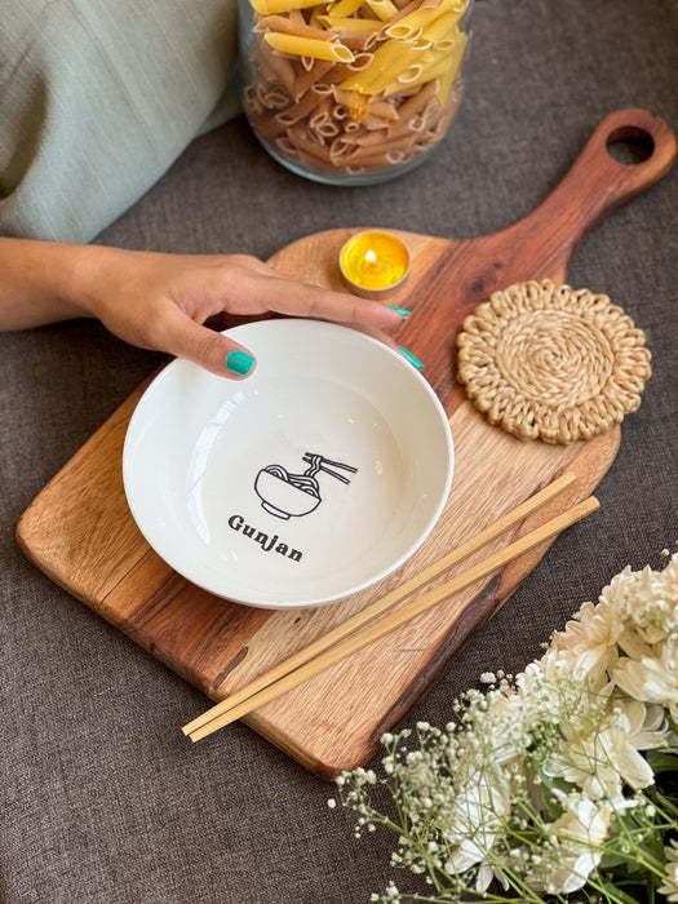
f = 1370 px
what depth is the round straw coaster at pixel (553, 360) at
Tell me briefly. The camera is 727 mm from the round straw coaster at pixel (553, 360).
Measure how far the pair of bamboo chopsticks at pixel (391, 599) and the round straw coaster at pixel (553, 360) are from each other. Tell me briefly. Estimated: 160 mm.
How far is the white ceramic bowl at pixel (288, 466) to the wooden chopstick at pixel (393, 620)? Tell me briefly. Looks like 99 mm.
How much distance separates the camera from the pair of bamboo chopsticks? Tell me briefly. It's 671 mm away.
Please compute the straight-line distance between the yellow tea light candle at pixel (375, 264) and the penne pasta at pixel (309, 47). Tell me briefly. Estimated: 123 mm.
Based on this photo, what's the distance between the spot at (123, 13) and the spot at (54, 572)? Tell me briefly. It comes to 308 mm.
